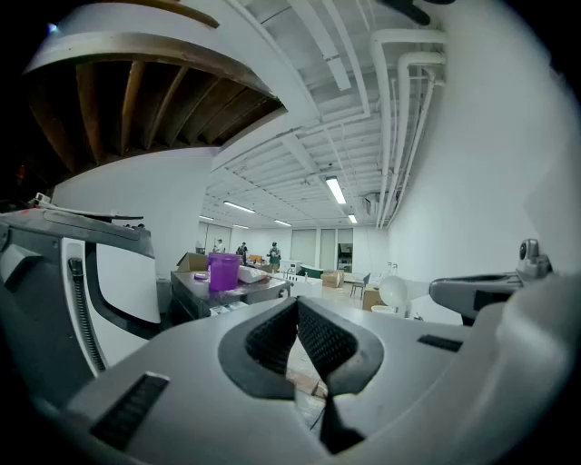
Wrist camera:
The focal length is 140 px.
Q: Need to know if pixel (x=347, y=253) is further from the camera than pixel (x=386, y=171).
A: Yes.
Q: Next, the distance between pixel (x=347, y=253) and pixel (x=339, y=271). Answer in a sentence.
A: The real-world distance between pixel (x=347, y=253) and pixel (x=339, y=271) is approximately 0.72 m.
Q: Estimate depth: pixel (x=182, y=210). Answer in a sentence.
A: Looking through the camera, pixel (x=182, y=210) is about 1.48 m away.
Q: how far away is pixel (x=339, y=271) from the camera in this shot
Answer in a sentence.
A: In this image, the depth of pixel (x=339, y=271) is roughly 4.98 m.
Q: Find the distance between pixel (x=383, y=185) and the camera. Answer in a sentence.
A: Looking through the camera, pixel (x=383, y=185) is about 2.00 m away.
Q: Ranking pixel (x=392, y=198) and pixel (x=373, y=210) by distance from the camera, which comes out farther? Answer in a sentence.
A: In this photo, of pixel (x=392, y=198) and pixel (x=373, y=210), the more distant one is pixel (x=373, y=210).
